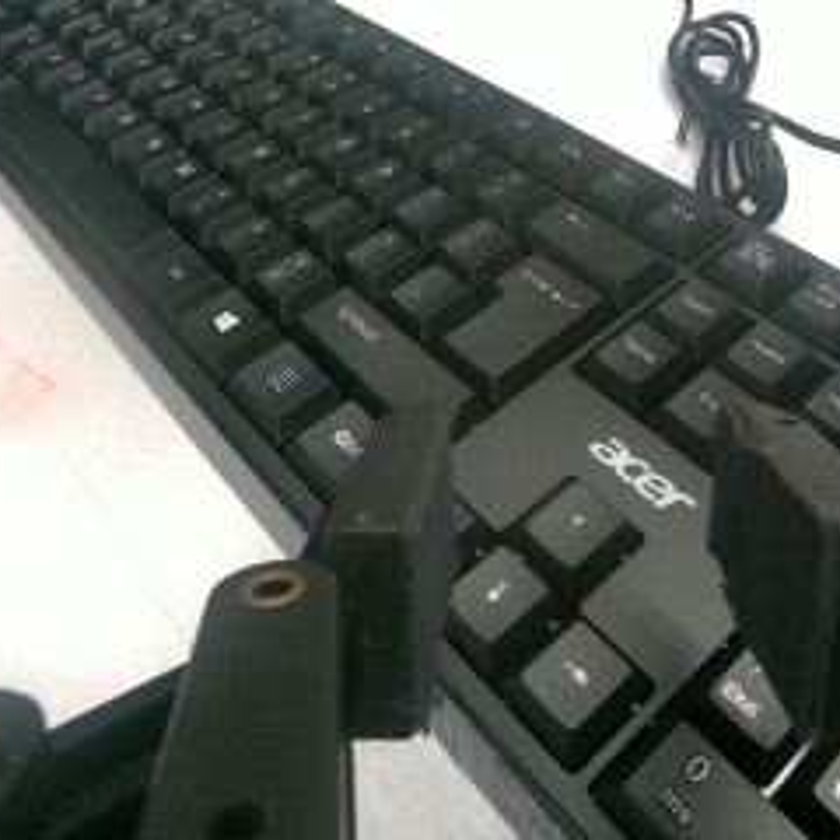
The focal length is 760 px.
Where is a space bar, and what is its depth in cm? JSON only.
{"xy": [106, 211], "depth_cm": 20.2}
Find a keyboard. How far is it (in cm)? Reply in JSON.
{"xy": [365, 243], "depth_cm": 18.4}
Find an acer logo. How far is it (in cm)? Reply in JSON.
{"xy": [635, 470], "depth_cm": 14.6}
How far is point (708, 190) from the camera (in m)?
0.222
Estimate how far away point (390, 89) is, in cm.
23.5
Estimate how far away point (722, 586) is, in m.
0.131
